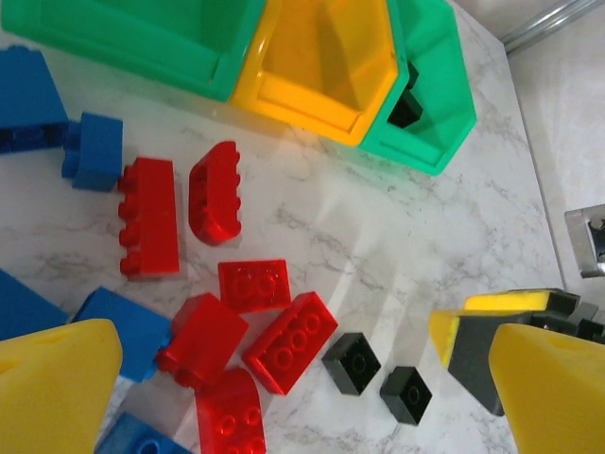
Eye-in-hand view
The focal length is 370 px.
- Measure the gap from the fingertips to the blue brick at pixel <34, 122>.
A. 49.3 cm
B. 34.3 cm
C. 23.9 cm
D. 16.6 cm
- D
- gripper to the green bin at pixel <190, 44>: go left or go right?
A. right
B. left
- B
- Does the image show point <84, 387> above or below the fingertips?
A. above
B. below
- B
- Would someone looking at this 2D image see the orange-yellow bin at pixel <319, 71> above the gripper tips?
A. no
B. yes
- B
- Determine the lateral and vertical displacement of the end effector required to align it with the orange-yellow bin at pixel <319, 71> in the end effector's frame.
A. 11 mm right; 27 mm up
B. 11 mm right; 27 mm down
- A
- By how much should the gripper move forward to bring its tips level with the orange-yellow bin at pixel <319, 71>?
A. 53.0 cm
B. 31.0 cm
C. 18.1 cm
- B
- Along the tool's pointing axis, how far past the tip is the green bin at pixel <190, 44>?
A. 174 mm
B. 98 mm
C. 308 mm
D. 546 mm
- A
